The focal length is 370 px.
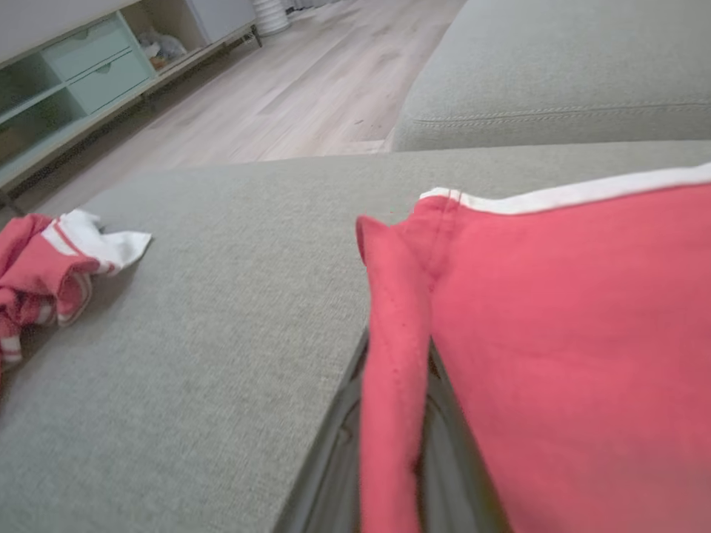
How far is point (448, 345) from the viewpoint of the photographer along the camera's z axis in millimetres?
131

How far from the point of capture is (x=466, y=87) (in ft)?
1.42

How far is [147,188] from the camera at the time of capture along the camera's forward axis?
426 mm

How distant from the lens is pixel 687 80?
323mm

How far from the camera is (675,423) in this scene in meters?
0.09

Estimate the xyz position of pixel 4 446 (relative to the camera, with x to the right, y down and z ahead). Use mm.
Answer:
(-190, 97, 199)

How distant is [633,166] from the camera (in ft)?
0.69

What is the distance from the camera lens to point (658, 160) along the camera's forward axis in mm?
209

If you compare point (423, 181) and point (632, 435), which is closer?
point (632, 435)

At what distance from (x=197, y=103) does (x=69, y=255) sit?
7.215 ft

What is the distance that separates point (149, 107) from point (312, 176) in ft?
8.21

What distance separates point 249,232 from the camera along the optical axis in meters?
0.27

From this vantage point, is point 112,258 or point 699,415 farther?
point 112,258

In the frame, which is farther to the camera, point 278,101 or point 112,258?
point 278,101

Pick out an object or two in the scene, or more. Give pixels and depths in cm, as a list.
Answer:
- red cloth (620, 334): 11.9 cm

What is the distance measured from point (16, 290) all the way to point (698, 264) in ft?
1.19

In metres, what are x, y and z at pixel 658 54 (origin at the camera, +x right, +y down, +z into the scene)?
(0.306, -0.217, 0.349)

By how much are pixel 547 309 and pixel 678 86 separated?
1.167ft
